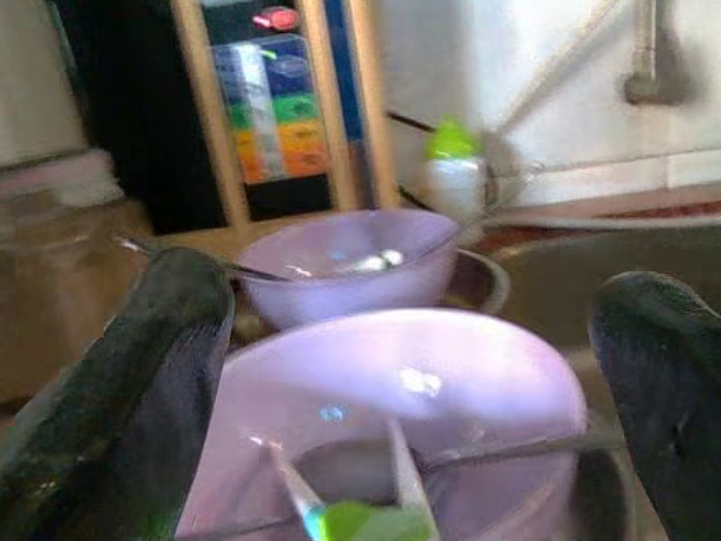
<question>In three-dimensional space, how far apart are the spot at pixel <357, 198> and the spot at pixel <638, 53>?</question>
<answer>32.9 centimetres</answer>
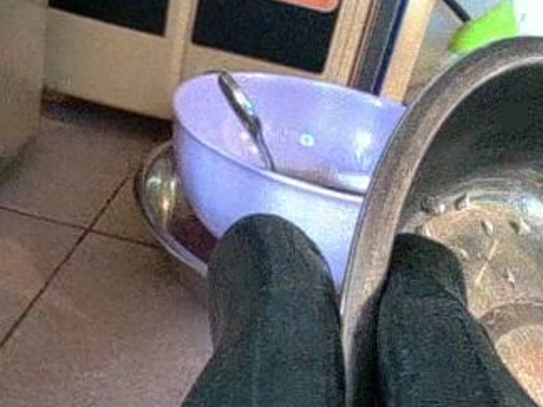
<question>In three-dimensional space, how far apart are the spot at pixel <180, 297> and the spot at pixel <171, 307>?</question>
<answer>0.7 centimetres</answer>
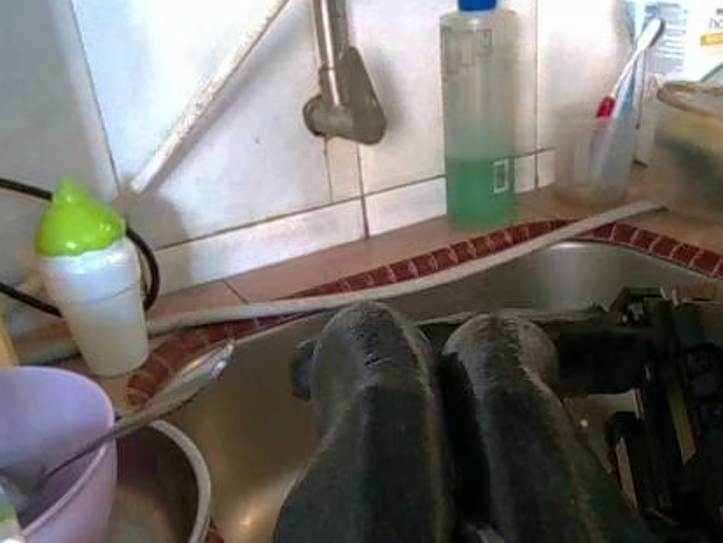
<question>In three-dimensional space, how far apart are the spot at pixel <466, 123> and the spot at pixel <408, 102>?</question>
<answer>5.5 centimetres</answer>
